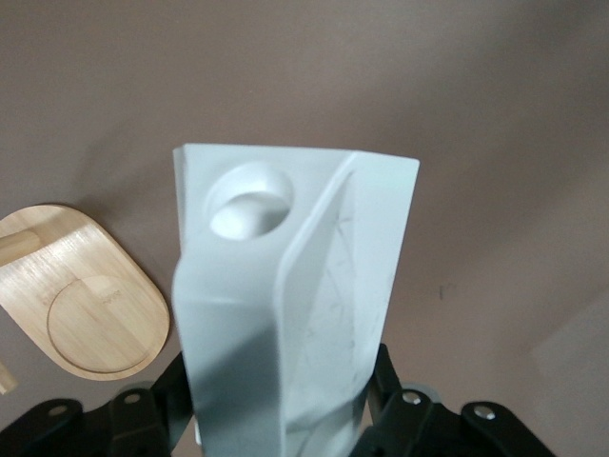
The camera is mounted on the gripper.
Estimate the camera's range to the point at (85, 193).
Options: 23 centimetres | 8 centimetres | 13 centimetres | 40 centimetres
40 centimetres
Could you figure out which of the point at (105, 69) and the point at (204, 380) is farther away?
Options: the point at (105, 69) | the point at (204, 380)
the point at (105, 69)
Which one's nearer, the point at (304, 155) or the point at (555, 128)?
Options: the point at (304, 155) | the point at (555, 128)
the point at (304, 155)
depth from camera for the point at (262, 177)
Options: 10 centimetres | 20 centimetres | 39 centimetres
10 centimetres
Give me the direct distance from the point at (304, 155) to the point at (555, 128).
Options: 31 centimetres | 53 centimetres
53 centimetres
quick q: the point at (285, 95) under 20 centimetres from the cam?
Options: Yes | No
No
